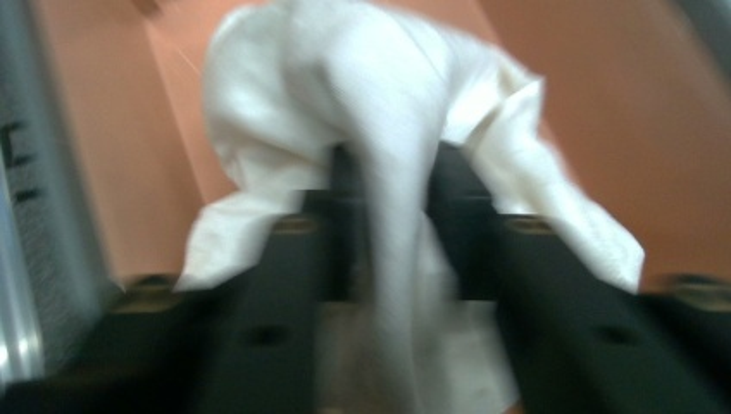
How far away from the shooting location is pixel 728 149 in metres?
0.118

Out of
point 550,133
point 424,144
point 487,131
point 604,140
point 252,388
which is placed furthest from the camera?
point 550,133

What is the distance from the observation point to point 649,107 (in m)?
0.137

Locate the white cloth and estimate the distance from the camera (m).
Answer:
[388, 173], 0.085 m

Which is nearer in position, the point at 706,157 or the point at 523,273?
the point at 523,273

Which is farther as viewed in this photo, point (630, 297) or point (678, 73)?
point (678, 73)

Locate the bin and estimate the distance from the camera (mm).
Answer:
[640,112], 141 mm

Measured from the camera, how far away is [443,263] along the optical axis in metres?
0.088

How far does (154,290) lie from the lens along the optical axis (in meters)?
0.064

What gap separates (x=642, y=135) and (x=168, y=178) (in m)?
0.188

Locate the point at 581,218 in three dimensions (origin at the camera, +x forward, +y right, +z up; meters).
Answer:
(0.098, 0.058, -0.003)

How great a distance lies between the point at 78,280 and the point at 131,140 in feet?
0.216

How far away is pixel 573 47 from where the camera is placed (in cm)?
15.9

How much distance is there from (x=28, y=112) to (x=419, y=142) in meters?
0.103

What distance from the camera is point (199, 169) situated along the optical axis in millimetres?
176

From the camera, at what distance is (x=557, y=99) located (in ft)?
0.580

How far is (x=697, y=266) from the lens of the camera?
0.140 meters

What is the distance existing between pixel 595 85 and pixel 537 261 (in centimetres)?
12.5

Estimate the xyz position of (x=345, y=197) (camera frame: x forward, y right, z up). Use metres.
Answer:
(0.085, -0.004, 0.002)
